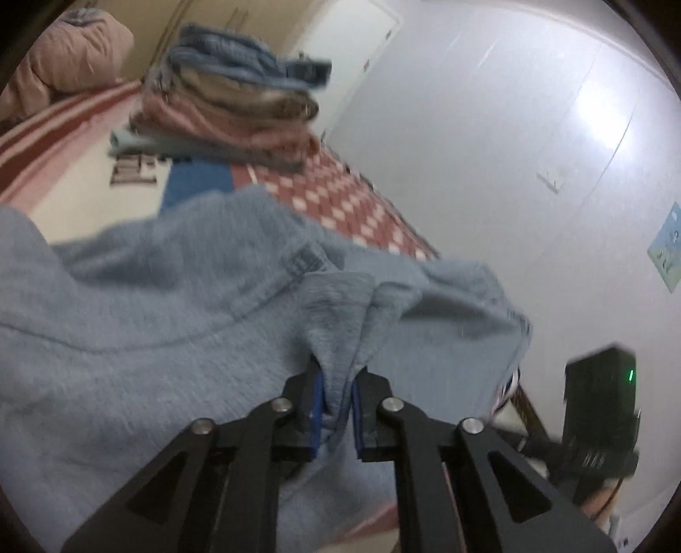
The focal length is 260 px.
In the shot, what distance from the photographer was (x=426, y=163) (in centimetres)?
170.6

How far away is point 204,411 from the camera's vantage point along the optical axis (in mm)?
97

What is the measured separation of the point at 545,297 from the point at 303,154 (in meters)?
1.446

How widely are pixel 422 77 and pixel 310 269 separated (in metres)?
2.438

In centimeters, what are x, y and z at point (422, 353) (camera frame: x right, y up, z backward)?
(6.8, -5.5, -20.1)

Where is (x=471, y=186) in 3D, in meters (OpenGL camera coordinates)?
(0.862, 0.654, -1.451)

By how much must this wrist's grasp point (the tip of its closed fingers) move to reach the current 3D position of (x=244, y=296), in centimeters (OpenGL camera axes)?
(-5.5, 2.9, -1.3)

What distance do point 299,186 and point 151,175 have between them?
199 mm

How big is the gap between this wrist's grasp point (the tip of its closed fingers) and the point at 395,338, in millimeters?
80

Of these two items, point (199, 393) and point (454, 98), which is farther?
point (454, 98)

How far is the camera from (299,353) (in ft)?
0.465

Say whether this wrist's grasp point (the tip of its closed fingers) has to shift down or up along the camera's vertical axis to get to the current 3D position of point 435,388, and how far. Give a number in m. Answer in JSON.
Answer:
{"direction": "down", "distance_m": 0.045}

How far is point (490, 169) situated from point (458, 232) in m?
0.491

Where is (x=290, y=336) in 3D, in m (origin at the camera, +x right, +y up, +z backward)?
(-0.028, -0.028, -0.146)

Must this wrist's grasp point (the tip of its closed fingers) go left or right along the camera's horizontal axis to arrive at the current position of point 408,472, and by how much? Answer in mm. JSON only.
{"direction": "right", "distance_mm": 17}

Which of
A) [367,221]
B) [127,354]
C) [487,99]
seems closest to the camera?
[127,354]

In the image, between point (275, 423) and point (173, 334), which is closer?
point (275, 423)

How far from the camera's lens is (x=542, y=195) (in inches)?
42.92

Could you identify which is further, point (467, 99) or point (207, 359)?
point (467, 99)

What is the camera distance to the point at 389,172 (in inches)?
78.51

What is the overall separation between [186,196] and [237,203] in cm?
10.6

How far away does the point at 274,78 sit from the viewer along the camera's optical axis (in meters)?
0.264

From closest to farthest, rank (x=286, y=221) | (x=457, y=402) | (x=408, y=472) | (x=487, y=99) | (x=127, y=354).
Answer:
(x=408, y=472)
(x=127, y=354)
(x=286, y=221)
(x=457, y=402)
(x=487, y=99)

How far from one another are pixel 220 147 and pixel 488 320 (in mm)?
393

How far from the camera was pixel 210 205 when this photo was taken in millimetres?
150

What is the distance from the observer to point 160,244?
124 mm

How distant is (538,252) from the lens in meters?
1.145
